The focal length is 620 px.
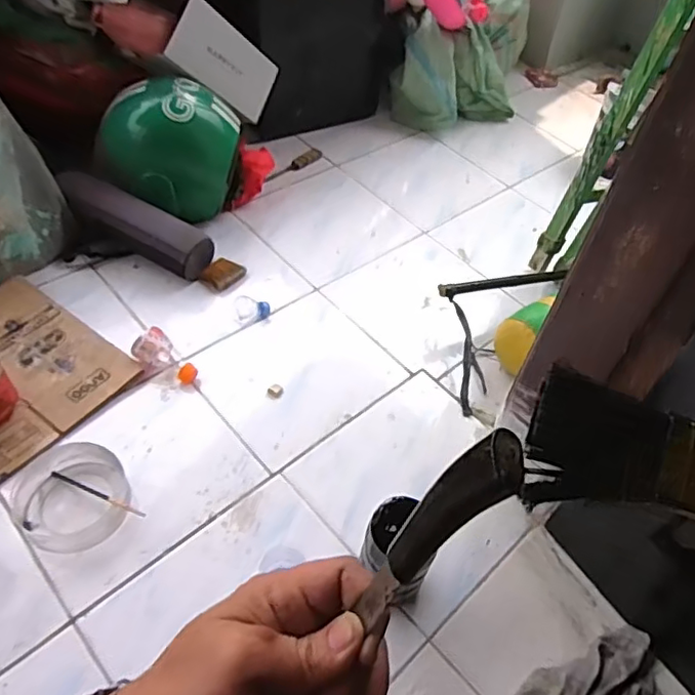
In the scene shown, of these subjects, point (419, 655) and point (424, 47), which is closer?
point (419, 655)

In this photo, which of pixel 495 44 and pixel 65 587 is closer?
pixel 65 587

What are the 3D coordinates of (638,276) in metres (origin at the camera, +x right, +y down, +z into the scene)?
(0.292, -0.072, 0.594)

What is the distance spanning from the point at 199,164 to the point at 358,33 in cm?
56.6

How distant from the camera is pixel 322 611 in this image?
27.2 cm

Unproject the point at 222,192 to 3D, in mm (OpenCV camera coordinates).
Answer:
(-244, -311, 1242)

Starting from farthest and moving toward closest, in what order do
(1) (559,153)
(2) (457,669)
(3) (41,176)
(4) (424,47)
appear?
1. (1) (559,153)
2. (4) (424,47)
3. (3) (41,176)
4. (2) (457,669)

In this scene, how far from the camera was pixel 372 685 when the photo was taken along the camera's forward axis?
0.274 m

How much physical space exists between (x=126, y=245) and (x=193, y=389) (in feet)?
1.177

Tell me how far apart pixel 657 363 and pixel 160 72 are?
1065 millimetres

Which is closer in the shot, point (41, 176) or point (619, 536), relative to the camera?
point (619, 536)

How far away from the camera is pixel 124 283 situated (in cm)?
116.5

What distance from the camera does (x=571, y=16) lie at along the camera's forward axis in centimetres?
179.9

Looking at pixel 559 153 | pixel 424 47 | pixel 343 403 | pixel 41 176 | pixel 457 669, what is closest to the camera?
pixel 457 669

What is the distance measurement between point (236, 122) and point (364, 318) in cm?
45.9

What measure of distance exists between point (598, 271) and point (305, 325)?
2.009 ft

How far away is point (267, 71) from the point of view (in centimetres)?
130.2

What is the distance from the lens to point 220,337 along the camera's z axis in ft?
3.604

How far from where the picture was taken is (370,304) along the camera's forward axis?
117.9 centimetres

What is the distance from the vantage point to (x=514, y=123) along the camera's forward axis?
1.696 m

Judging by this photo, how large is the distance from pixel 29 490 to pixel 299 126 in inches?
39.05

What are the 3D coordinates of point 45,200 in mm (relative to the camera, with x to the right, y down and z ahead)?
(-536, -266, 1145)

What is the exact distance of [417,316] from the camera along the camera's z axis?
116.1 cm
